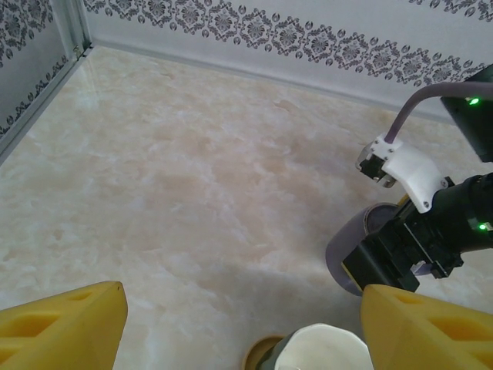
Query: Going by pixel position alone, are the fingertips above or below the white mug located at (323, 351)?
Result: Above.
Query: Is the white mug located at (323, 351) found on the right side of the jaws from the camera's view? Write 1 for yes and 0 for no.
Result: 1
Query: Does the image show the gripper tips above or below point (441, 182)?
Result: Below.
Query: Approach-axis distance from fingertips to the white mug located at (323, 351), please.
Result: 76 mm.
